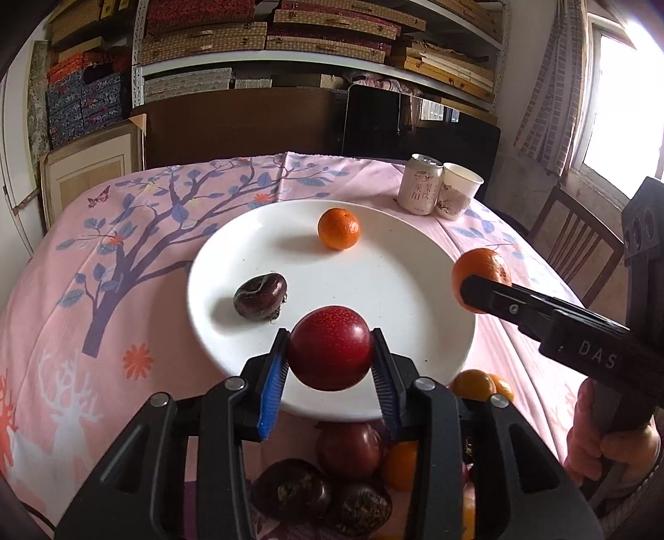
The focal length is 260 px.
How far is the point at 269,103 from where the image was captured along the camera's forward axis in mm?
863

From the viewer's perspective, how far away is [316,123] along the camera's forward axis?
0.971 metres

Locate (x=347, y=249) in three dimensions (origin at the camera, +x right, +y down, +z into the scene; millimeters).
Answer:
(21, -27, 287)

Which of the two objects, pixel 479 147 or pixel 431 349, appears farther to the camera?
pixel 479 147

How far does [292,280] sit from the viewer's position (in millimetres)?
242

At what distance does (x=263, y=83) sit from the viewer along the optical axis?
84.7 cm

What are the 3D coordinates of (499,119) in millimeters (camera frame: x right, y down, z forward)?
(1032, -926, 1072)

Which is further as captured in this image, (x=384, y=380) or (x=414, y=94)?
(x=414, y=94)

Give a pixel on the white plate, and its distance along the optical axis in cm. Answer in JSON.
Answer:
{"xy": [415, 291], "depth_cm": 25.2}

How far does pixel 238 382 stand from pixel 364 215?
26.8 centimetres

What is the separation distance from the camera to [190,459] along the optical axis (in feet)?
0.375

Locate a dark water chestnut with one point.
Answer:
(261, 294)

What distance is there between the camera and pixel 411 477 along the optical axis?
0.104 metres

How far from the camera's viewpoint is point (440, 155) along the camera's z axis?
112.2 cm

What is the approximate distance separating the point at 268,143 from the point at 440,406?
1.121 m

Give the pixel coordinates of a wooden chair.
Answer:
(581,232)

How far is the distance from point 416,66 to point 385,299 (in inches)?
47.13

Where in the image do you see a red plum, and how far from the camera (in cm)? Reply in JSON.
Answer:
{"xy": [329, 353], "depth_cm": 9.8}

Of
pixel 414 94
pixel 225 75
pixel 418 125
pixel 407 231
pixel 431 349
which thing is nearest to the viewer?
pixel 431 349

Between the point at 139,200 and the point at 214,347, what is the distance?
0.345m

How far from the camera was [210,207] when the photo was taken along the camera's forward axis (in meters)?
0.336

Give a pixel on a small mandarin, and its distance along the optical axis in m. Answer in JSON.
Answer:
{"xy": [337, 228], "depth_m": 0.264}
